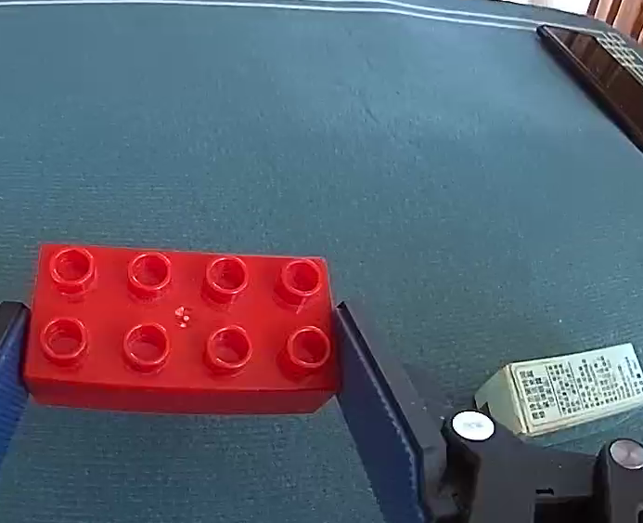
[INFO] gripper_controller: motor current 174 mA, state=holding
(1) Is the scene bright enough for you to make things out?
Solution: Yes, it's well lit.
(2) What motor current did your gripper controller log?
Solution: 174 mA
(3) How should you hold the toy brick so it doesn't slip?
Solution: Grip its flat ends firmly and evenly.
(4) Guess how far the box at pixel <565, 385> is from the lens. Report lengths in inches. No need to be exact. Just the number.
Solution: 7
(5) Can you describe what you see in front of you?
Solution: A red toy brick with eight round studs sits between my gripper's blue-lined fingers, above a blue-green surface. A small pale carton with dark printing lies to the right, and a dark, glossy object is partly visible in the upper right corner.
